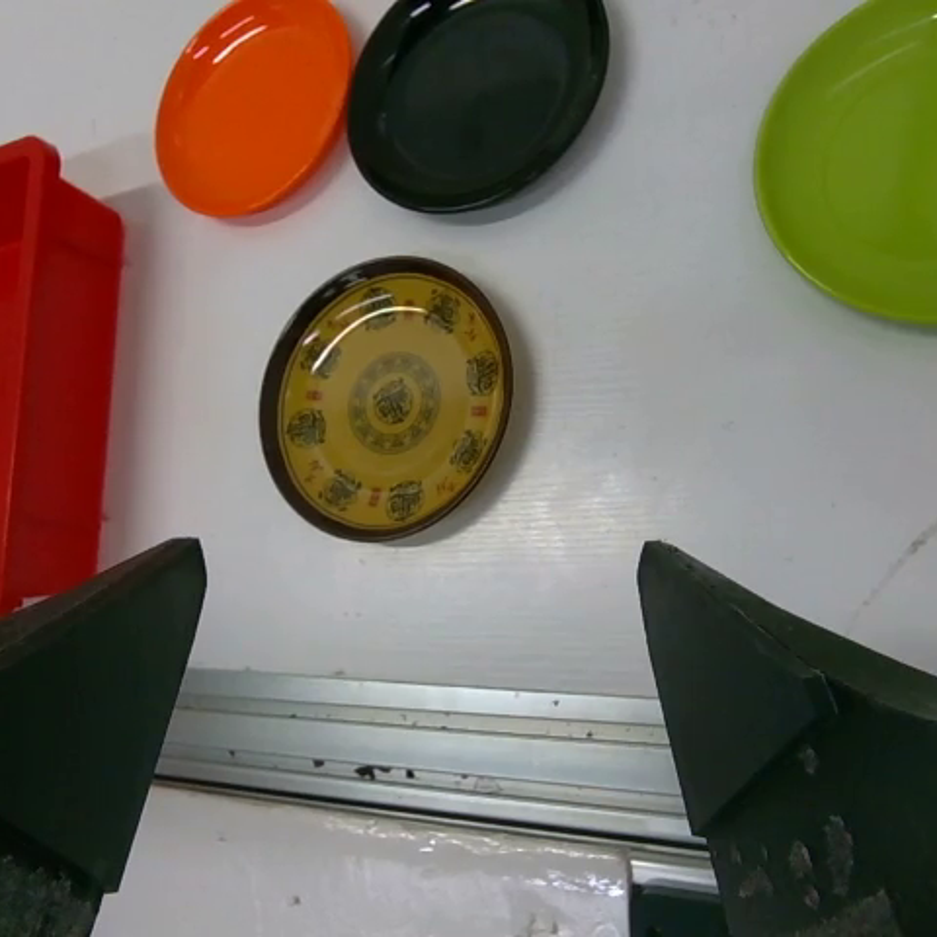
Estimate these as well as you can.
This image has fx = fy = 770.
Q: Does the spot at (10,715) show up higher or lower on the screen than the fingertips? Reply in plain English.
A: In the photo, the spot at (10,715) appears lower than the fingertips.
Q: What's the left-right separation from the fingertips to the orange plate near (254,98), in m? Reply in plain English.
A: Measured sideways from the fingers, the position of the orange plate near (254,98) is 0.119 metres to the left.
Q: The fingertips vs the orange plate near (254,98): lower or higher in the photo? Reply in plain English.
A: The fingertips are lower in the photo.
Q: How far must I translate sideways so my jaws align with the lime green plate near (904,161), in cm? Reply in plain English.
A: The arm's lateral step to align the jaws with the lime green plate near (904,161) is 19.8 centimetres to the right.
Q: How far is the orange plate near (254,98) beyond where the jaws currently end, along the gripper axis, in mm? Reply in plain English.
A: The approach depth from the fingertips to the orange plate near (254,98) is about 405 millimetres.
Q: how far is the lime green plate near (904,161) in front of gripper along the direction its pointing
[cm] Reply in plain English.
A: Counting only the direction the gripper points, the lime green plate near (904,161) is ahead of the jaw tips by 22.4 centimetres.
